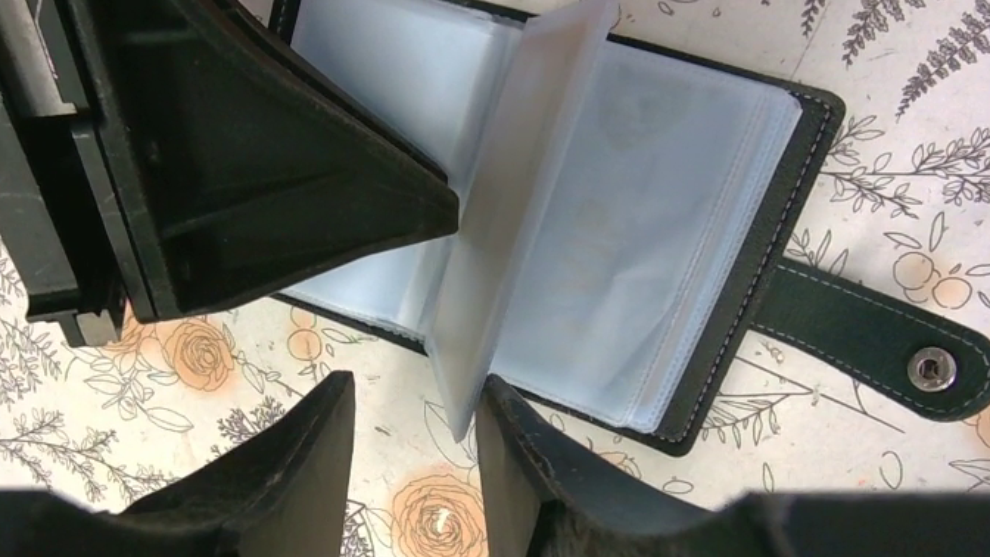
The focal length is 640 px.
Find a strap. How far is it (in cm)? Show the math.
Position in the image: (859, 329)
Opposite edges: (865, 382), (899, 301)
Apparent size = √((899 - 865)² + (382 - 301)²) = 88 px
Actual size ≈ 2.3 cm
Distance from the camera = focal length · actual size / apparent size = 640 · 2.3 / 88 = 16.7 cm
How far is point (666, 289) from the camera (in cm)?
18.0
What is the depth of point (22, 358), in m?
0.26
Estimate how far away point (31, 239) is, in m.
0.12
